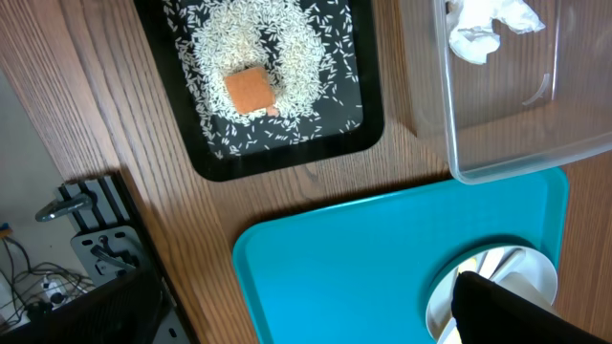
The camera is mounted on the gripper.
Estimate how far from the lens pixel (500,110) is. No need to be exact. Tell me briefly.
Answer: The distance from the camera to pixel (500,110) is 34 centimeters.
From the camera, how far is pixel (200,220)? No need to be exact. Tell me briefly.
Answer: Measured from the camera, pixel (200,220) is 36 centimeters away.
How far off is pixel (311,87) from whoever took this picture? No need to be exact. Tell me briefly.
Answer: The camera sees pixel (311,87) at a depth of 31 centimeters.
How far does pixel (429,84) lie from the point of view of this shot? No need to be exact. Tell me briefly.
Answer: Pixel (429,84) sits 27 centimeters from the camera.
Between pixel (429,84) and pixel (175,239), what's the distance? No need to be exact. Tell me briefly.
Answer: In the real scene, pixel (429,84) and pixel (175,239) are separated by 32 centimeters, point to point.
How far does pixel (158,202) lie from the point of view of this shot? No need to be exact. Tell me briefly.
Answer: Pixel (158,202) lies at roughly 34 centimeters from the camera.
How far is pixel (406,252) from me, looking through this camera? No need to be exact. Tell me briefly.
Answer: The distance between the lens and pixel (406,252) is 40 centimeters.
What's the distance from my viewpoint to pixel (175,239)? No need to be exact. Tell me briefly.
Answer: From the viewpoint of this photo, pixel (175,239) is 36 centimeters away.
